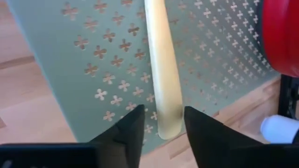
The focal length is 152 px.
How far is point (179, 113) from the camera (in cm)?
10.9
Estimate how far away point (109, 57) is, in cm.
8.6
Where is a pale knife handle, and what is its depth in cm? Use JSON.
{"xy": [161, 70], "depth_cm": 9.5}
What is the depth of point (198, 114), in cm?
9.0
